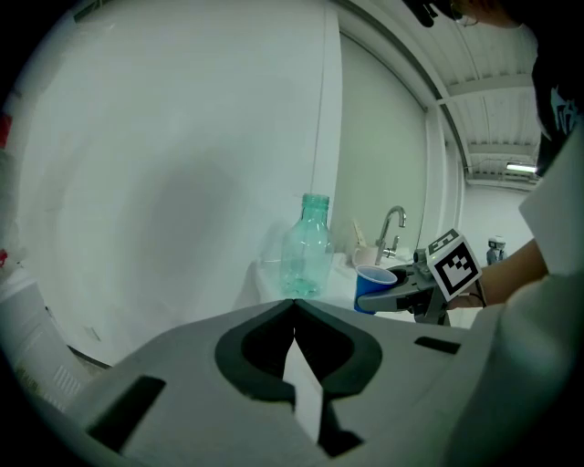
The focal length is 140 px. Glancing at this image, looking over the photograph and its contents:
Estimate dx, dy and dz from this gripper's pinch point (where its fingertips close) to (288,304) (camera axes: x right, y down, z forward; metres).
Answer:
(-0.010, 0.001, -0.013)

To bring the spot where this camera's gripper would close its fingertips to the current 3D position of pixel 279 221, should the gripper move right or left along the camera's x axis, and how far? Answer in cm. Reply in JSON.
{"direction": "left", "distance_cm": 4.4}

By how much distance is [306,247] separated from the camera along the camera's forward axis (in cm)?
29.3

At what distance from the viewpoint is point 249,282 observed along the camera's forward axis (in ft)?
1.321

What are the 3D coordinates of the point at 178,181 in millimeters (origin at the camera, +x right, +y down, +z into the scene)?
(-289, -129, 281)

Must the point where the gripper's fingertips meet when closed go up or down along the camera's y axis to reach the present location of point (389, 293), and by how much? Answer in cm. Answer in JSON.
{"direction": "down", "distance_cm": 3.5}

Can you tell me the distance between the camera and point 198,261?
336mm

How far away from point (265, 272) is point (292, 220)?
172 mm

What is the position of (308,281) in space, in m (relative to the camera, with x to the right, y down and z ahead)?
(0.039, 0.114, 0.309)

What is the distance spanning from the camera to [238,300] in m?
0.399

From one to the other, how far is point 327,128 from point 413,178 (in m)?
1.164

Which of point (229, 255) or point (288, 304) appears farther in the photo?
point (229, 255)

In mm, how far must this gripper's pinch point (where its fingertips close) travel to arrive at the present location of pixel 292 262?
188

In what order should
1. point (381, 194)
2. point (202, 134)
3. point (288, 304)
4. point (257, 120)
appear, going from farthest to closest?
point (381, 194) → point (257, 120) → point (202, 134) → point (288, 304)

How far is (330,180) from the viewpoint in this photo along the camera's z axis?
439 mm

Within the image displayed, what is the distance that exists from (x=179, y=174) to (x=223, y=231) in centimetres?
19.0

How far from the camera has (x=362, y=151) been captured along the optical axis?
0.659 metres

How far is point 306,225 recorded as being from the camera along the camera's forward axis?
299mm

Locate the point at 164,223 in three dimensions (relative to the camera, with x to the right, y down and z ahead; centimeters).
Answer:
(-33.3, -2.2, 28.4)

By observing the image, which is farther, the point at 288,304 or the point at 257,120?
the point at 257,120

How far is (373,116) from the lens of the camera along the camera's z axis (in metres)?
0.653

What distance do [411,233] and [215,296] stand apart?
5.159 ft

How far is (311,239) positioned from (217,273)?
0.285 meters

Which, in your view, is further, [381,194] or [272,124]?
[381,194]

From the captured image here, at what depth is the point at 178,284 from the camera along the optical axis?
32.1cm

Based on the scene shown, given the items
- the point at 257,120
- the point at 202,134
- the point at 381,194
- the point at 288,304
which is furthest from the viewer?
the point at 381,194

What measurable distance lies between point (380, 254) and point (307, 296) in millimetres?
415
